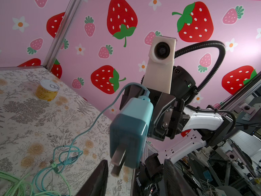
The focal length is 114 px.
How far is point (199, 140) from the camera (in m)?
0.447
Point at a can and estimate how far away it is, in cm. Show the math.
Pixel: (47, 90)
Endpoints: (43, 99), (52, 81)
Size in pixels = sqrt((52 - 43)^2 + (99 - 81)^2) = 20 px
Real size: about 8.8 cm
Distance from the camera = focal length * real size / size in pixels = 114 * 8.8 / 20 = 50.2 cm
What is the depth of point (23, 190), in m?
0.275
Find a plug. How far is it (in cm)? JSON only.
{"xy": [129, 132], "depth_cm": 8.0}
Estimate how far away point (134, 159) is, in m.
0.087
